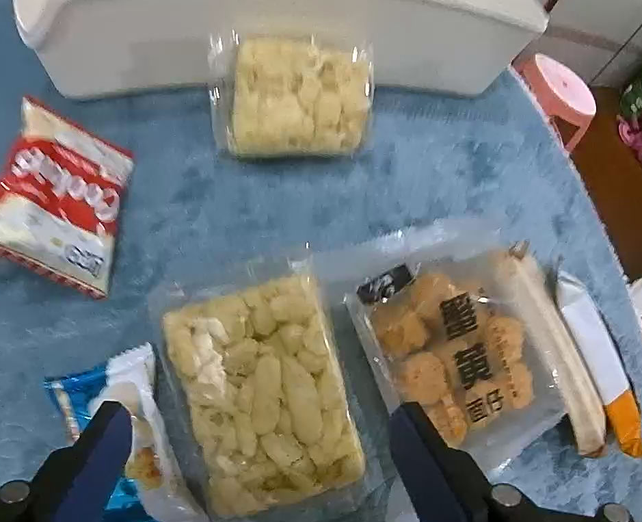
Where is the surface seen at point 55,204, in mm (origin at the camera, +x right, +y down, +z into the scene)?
(-108, -26, 148)

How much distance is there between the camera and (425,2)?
0.182 metres

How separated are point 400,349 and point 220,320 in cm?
7.2

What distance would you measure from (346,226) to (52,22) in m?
0.177

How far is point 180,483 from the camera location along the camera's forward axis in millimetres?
144

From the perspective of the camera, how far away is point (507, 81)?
1.006ft

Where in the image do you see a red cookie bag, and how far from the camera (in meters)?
[52, 205], 0.147 meters

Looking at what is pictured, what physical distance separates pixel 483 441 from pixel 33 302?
212 mm

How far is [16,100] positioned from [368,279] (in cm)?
23.4

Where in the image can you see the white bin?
(135,40)

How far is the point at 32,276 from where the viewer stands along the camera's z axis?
16.5cm

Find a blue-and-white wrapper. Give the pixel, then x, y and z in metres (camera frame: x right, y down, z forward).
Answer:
(146, 463), at (-0.065, 0.078, 0.138)

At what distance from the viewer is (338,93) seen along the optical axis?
200 millimetres

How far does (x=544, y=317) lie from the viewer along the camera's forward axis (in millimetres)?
189

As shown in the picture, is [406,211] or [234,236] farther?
[406,211]

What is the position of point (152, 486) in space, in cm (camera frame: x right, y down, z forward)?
(-6.3, 8.7, 13.6)

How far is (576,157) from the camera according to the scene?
1368mm

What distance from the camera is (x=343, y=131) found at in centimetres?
20.6

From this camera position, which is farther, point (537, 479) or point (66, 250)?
point (537, 479)
